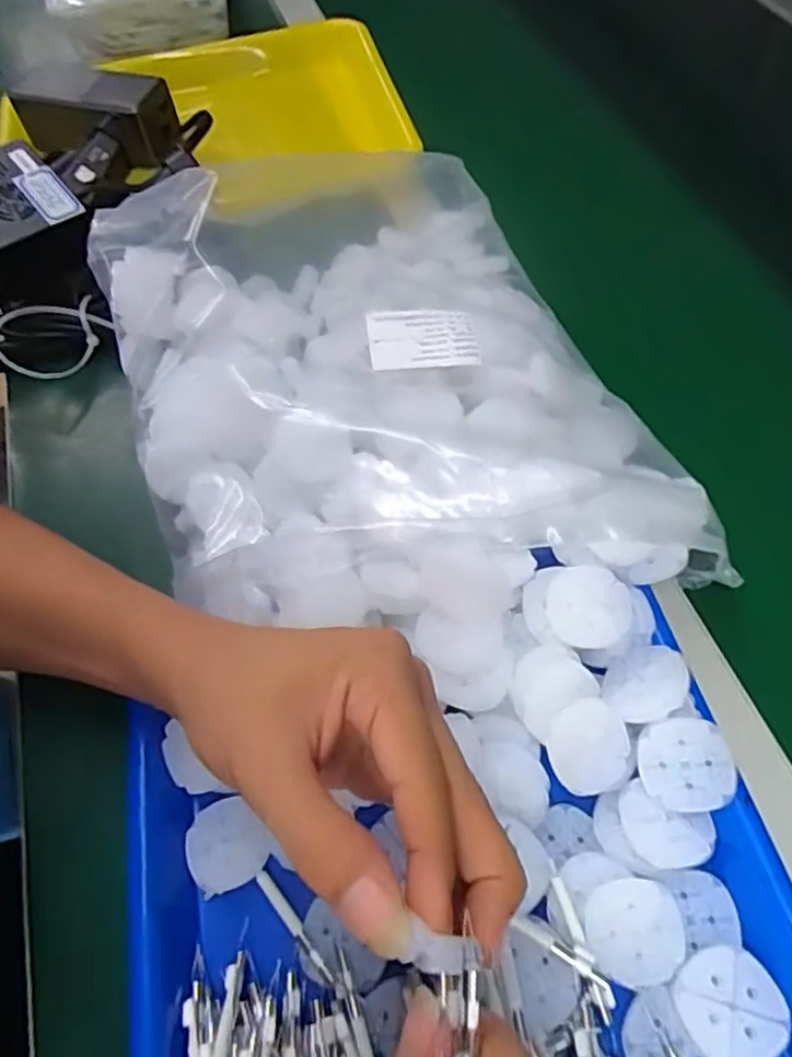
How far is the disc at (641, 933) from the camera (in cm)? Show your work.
Edge pixels: (635, 876), (635, 990)
True span ~ 4.3 cm
Span in pixels = 990 - 876 = 114 px
Focal length ~ 690 px
Depth = focal length * true span / span in pixels = 690 * 4.3 / 114 = 26.0 cm
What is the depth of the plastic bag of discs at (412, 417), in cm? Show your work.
Edge pixels: (99, 213), (739, 582)
True span ~ 40.9 cm
Span in pixels = sqrt((739 - 99)**2 + (582 - 213)**2) = 739 px
Depth = focal length * true span / span in pixels = 690 * 40.9 / 739 = 38.2 cm
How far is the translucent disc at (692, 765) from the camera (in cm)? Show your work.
Edge pixels: (637, 768), (735, 768)
True span ~ 3.9 cm
Span in pixels = 735 - 637 = 98 px
Depth = focal length * true span / span in pixels = 690 * 3.9 / 98 = 27.5 cm
